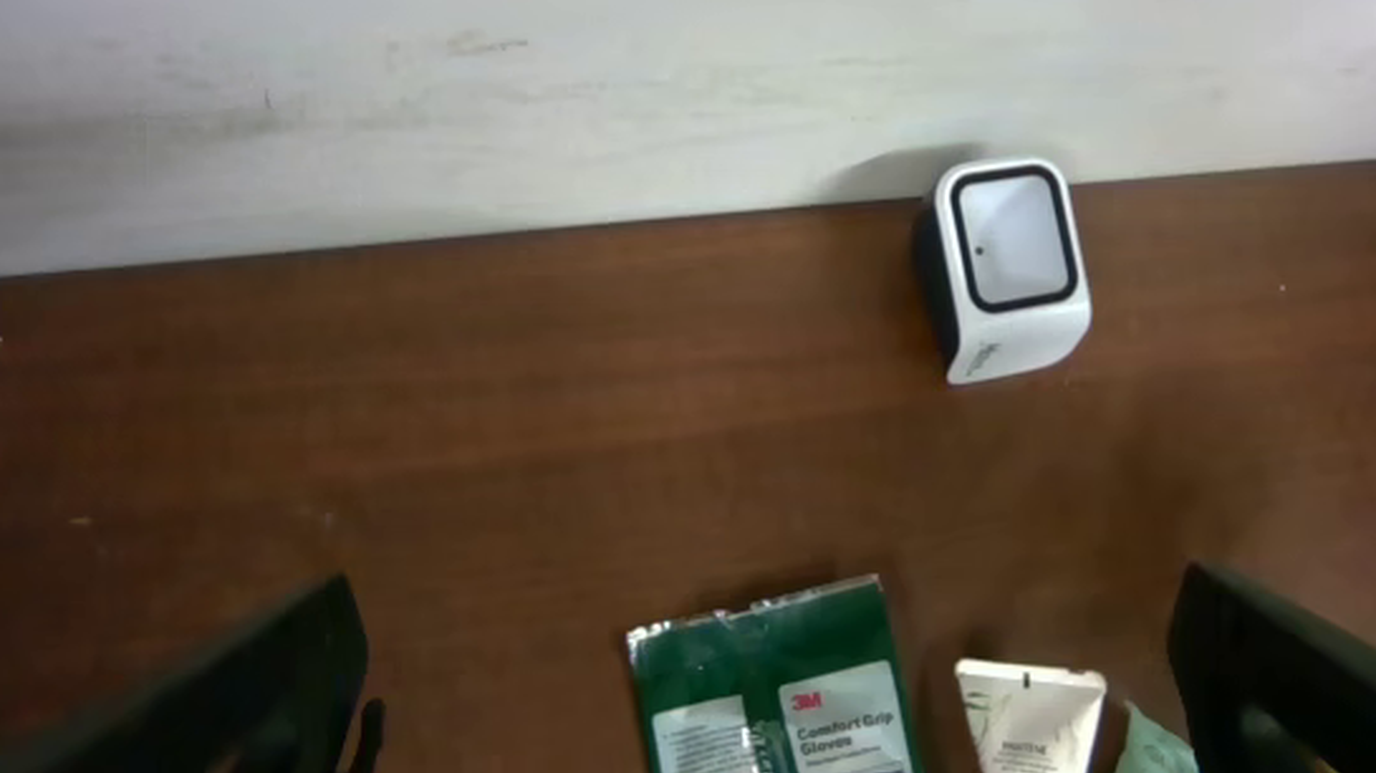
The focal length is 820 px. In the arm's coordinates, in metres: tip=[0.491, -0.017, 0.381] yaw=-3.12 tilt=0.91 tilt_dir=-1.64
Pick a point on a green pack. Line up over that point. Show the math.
Green pack: at (766, 683)
Going straight down, the gripper lands at: (680, 691)
Offset right in the picture: about 0.045 m
Offset up in the picture: about 0.005 m
Picture right, in the arm's axes = (cos(yaw), sin(yaw)) = (cos(-3.12), sin(-3.12)) = (-1.000, -0.022)
Picture up, in the arm's axes = (-sin(yaw), cos(yaw)) = (0.022, -1.000)
Move = offset right * picture right + offset up * picture up = 0.045 * (-1.000, -0.022) + 0.005 * (0.022, -1.000) = (-0.045, -0.006) m
New position = tip + move = (0.491, -0.017) + (-0.045, -0.006) = (0.446, -0.023) m
Length of the move = sqrt((-0.045)^2 + (-0.006)^2) = 0.045 m
Lined up to begin with (within 0.02 m)? 0.045 >= 0.02, so no
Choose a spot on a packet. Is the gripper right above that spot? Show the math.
Packet: at (1031, 703)
Going straight down, the gripper lands at: (680, 691)
Offset right in the picture: about 0.183 m
Offset up in the picture: about -0.005 m
Picture right, in the arm's axes = (cos(yaw), sin(yaw)) = (cos(-3.12), sin(-3.12)) = (-1.000, -0.022)
Picture up, in the arm's axes = (-sin(yaw), cos(yaw)) = (0.022, -1.000)
Move = offset right * picture right + offset up * picture up = 0.183 * (-1.000, -0.022) + (-0.005) * (0.022, -1.000) = (-0.183, 0.001) m
New position = tip + move = (0.491, -0.017) + (-0.183, 0.001) = (0.308, -0.016) m
Length of the move = sqrt((-0.183)^2 + 0.001^2) = 0.183 m
Lined up (within 0.02 m)? 0.183 >= 0.02, so no
